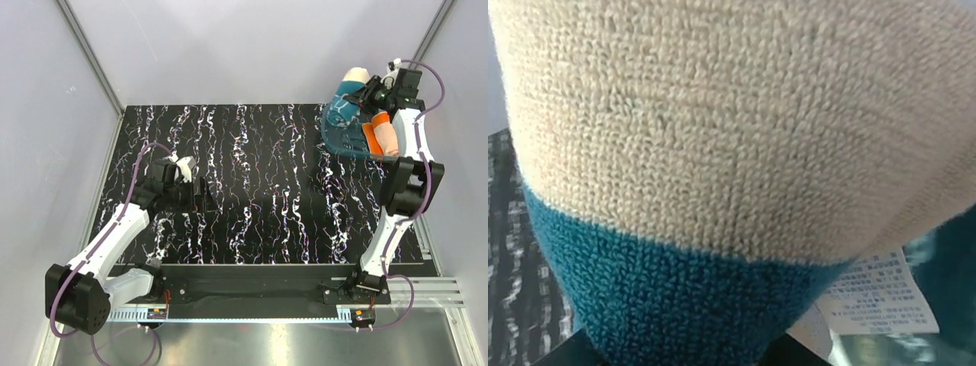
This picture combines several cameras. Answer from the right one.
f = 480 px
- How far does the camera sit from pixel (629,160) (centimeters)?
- roughly 7.0 centimeters
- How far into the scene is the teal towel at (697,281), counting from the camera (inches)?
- roughly 2.9 inches
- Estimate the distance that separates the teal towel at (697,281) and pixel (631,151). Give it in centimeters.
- roughly 2.3 centimeters
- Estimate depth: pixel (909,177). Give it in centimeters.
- roughly 8.2 centimeters
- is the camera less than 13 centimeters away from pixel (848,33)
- yes
